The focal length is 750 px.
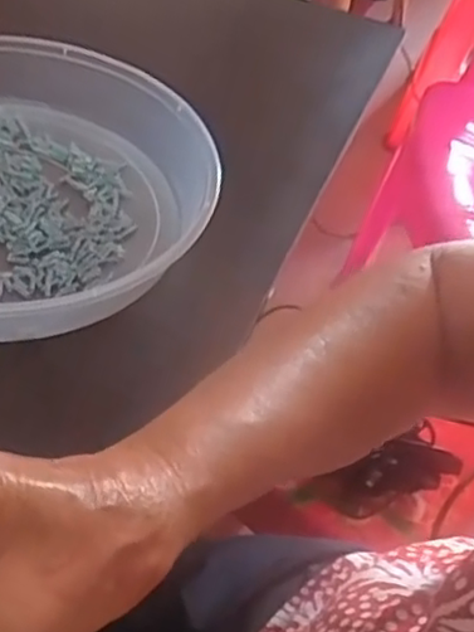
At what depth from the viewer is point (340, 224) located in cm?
173.2

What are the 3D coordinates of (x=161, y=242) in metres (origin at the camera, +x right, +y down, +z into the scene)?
(-0.044, -0.040, 0.427)

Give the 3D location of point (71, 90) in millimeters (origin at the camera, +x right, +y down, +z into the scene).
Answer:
(-108, -141, 491)

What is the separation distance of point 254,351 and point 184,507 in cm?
9.1

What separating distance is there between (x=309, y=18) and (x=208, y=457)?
1.635 feet

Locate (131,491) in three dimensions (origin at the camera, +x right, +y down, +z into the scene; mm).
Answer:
(-30, 50, 207)

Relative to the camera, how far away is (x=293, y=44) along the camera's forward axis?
620 mm

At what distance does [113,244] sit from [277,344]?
0.149m

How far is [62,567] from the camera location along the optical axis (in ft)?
0.591

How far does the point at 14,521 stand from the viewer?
176mm

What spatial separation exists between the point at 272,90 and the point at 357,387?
35.0cm

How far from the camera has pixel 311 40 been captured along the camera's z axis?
62.5cm

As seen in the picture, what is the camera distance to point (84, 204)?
434mm

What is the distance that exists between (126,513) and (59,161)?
1.004ft

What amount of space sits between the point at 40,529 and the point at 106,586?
1.00 inches

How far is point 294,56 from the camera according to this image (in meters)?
0.614

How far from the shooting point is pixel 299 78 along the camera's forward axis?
594mm

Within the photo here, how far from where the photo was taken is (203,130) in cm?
44.6
